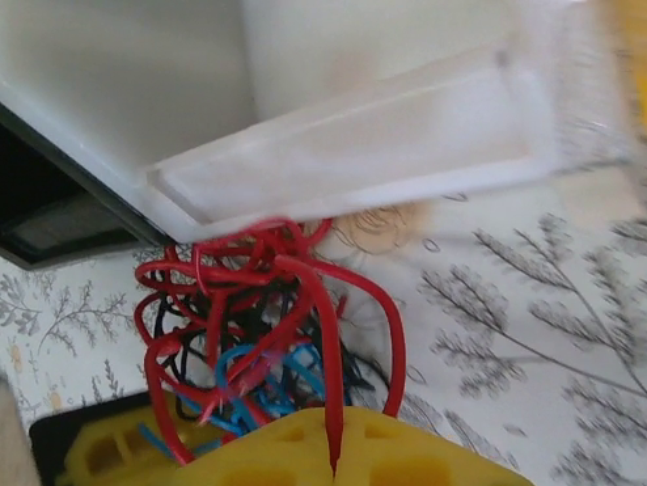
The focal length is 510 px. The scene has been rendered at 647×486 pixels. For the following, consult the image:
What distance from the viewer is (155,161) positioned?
0.457 feet

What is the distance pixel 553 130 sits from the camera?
0.085m

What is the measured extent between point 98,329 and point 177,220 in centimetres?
13.8

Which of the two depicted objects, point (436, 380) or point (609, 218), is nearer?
point (609, 218)

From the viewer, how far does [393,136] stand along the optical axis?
10.1cm

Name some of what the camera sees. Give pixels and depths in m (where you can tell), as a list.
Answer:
- white bin [335,55]: 0.150 m
- cables [250,330]

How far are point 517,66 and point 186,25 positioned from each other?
0.359 feet

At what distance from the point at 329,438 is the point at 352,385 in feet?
0.260

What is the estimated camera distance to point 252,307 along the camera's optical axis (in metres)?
0.163

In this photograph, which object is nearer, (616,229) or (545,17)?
(545,17)

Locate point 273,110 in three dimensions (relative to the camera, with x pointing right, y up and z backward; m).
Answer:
(-0.016, 0.043, -0.167)

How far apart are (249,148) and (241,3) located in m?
0.076

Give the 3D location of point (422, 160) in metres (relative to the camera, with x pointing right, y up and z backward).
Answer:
(0.020, 0.017, -0.104)

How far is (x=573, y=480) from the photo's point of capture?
4.69 inches

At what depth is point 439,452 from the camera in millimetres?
72

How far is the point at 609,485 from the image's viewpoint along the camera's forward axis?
11.4 cm

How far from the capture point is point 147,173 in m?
0.138

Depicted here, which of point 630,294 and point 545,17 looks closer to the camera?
point 545,17
